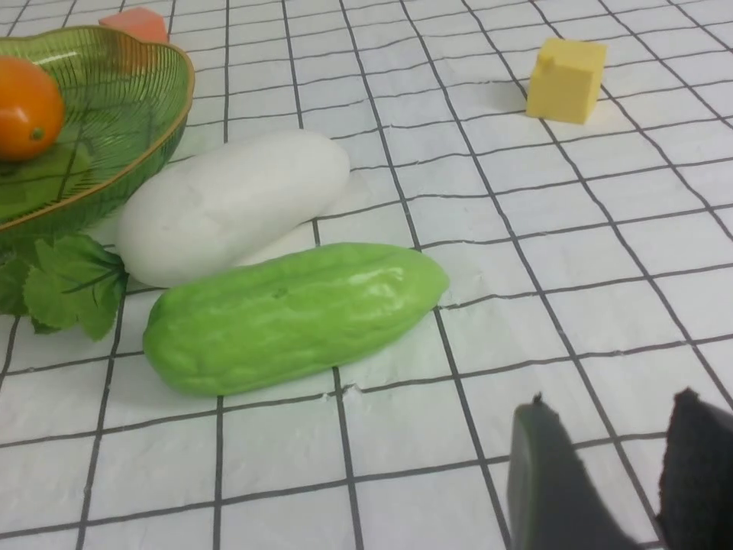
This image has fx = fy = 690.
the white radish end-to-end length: 12 cm
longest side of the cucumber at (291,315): 13 cm
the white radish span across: 5 cm
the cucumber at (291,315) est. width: 5 cm
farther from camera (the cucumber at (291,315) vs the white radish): The white radish
